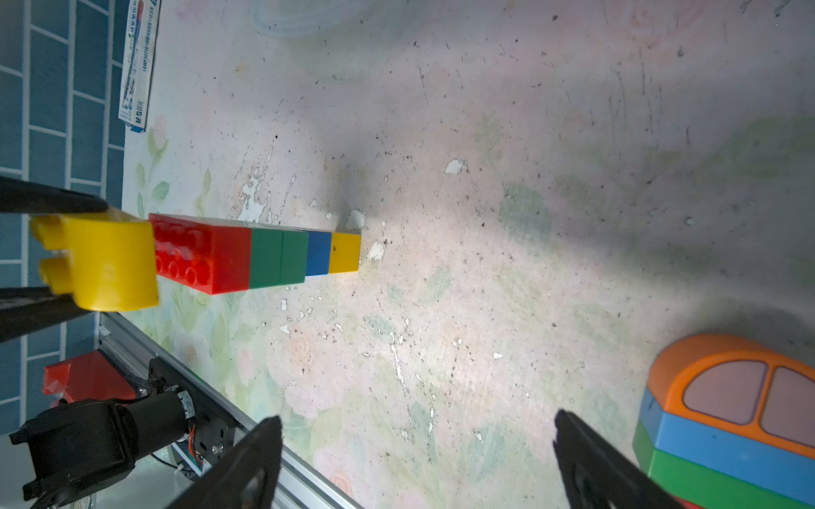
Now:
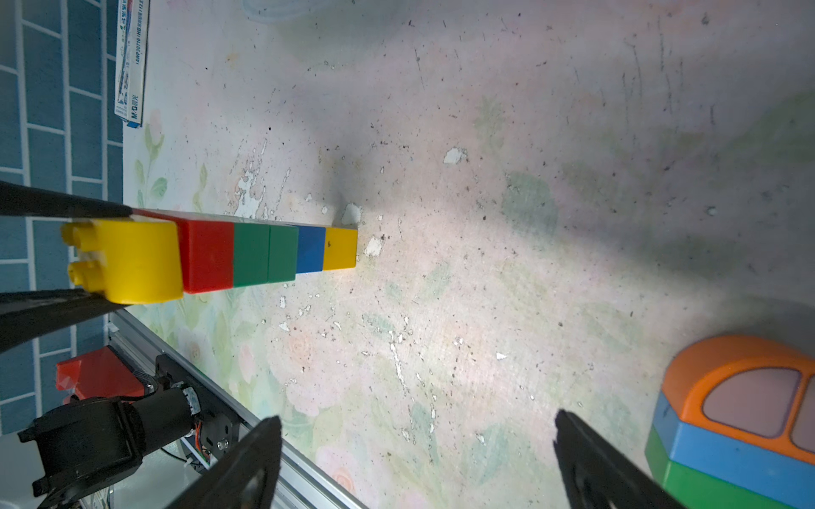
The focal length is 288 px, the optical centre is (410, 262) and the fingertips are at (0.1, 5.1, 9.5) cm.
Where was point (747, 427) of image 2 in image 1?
[722, 415]
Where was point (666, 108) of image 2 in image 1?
[647, 129]
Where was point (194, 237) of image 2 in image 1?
[215, 241]
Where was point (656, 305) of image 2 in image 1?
[641, 307]
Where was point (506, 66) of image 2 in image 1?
[504, 86]
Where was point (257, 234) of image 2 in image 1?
[271, 239]
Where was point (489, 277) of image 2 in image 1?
[487, 280]
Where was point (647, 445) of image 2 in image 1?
[634, 438]
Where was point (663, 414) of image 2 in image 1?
[648, 407]
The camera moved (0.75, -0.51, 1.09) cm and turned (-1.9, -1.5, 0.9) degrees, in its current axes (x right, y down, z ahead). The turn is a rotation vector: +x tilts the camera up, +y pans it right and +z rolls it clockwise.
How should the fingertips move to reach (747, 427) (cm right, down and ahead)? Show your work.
In image 1: (722, 415)
Lens distortion: small
Without the rotation = (722, 415) rotated by (1.9, 1.5, -0.9) degrees = (736, 402)
Shift in y = 402 - 427 = -25 px
Pixels from centre = 402 - 262 = 140 px
Depth = (focal length * move down - pixels from centre * move ahead) / shift = (288 * (-0.51) - 140 * 1.09) / (-25) = (-146.88 - 152.6) / (-25) = -299.48 / (-25) = 12.0 cm
Right of the camera: about 14.1 cm
Down from the camera: about 6.4 cm
Offset = (right, down, depth) - fingertips = (14.1, 6.4, 12.0) - (0.1, 5.1, 9.5) = (14.0, 1.3, 2.5) cm
Between the fingers? no
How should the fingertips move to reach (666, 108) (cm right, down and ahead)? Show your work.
In image 1: (647, 129)
Lens distortion: small
Without the rotation = (647, 129) rotated by (1.9, 1.5, -0.9) degrees = (662, 110)
Shift in x = 662 - 666 = -4 px, too small to triangulate
Depth by eye: about 15.1 cm
Right of the camera: about 13.4 cm
Down from the camera: about -7.6 cm
Offset = (right, down, depth) - fingertips = (13.4, -7.6, 15.1) - (0.1, 5.1, 9.5) = (13.3, -12.7, 5.6) cm
Between the fingers? no
